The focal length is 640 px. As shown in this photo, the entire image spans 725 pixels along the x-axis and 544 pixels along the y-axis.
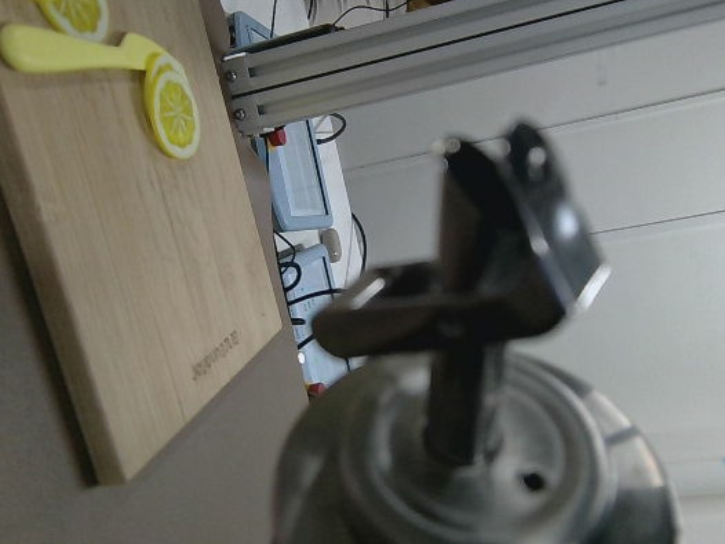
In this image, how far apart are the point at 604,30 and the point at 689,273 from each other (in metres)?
2.092

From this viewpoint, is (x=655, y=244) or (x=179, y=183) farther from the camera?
(x=655, y=244)

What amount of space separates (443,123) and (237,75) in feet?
6.393

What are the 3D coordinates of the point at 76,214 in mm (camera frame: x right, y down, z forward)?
(-144, -29, 325)

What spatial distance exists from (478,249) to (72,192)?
0.815 ft

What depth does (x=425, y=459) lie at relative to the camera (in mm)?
176

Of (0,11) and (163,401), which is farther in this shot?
(163,401)

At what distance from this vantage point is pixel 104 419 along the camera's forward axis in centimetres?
32.4

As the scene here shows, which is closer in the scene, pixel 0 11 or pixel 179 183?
pixel 0 11

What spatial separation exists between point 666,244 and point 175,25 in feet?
7.289

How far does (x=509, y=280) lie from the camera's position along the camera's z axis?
0.489 ft

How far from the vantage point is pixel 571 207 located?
6.09 inches

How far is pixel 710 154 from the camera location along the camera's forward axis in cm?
219.1

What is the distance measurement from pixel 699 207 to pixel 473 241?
241.0 centimetres

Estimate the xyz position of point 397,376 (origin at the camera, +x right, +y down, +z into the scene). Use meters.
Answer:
(0.011, 0.032, 0.199)

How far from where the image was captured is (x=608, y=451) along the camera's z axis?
0.182m

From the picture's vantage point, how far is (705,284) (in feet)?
7.539

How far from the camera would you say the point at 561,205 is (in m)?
0.153

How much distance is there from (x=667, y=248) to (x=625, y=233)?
0.160 meters

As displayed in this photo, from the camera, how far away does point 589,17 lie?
47.7cm

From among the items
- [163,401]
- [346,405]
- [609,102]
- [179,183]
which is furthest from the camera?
[609,102]

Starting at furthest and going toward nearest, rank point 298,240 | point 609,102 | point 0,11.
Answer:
point 609,102 → point 298,240 → point 0,11

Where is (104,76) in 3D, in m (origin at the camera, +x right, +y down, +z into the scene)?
(-0.147, -0.112, 0.363)
